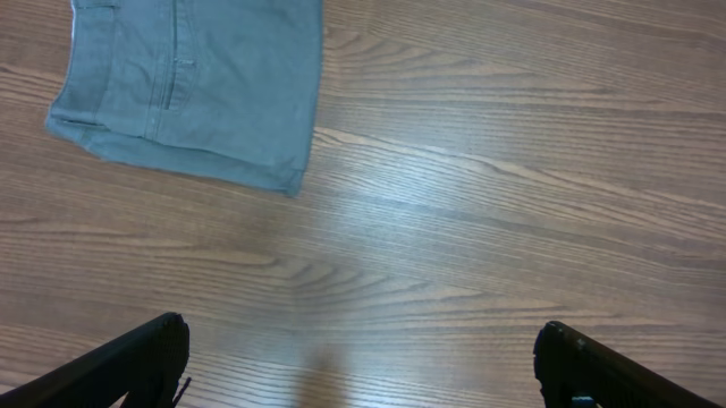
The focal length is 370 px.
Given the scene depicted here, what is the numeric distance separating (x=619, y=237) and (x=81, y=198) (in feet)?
2.146

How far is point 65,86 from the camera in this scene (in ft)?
1.225

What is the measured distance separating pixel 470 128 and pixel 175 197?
36.2cm

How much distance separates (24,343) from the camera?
40.6cm

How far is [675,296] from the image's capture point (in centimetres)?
47.1

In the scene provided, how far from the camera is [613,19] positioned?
0.477 metres

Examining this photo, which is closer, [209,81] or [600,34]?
[209,81]

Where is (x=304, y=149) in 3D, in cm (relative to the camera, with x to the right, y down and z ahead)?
(-6.9, -6.5, 42.6)

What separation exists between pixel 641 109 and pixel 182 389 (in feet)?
2.181

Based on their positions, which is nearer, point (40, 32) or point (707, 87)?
point (40, 32)

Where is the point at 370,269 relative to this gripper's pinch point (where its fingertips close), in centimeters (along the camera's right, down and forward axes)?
(0.8, 4.3, 34.5)

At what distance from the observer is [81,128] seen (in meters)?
0.379

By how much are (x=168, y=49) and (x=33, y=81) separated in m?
0.163

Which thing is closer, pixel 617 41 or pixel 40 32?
pixel 40 32

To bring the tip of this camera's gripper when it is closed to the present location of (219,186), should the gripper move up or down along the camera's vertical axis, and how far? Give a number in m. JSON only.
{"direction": "up", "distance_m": 0.056}

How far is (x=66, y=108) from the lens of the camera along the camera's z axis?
36.6cm

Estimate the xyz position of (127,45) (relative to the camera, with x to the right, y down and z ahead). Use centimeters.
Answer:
(-25.7, -17.3, 39.5)

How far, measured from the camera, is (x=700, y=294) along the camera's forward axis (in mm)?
474

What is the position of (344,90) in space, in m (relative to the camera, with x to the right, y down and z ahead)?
(-0.024, -0.139, 0.445)

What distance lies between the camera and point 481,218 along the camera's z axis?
1.487 ft

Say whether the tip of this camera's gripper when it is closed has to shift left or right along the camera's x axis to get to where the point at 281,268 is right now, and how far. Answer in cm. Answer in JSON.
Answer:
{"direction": "left", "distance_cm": 9.6}

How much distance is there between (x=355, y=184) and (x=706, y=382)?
517mm

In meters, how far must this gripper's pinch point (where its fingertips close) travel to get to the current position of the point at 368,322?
0.359

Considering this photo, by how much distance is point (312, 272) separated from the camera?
43.4cm

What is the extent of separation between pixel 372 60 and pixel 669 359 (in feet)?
1.757
